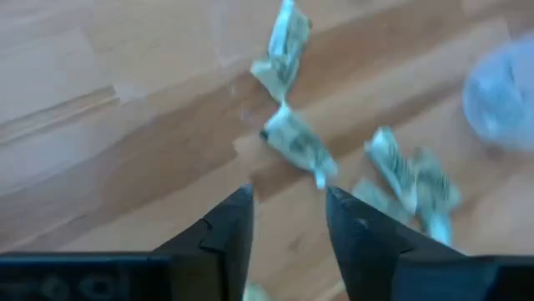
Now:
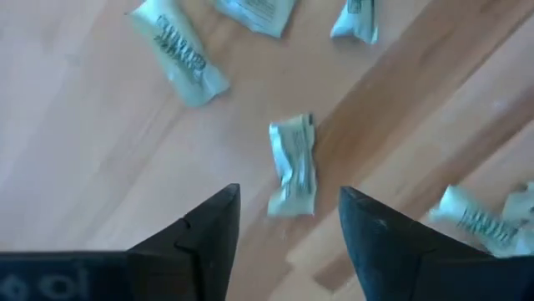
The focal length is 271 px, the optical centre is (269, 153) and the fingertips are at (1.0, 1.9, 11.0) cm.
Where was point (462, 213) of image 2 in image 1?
[386, 151]
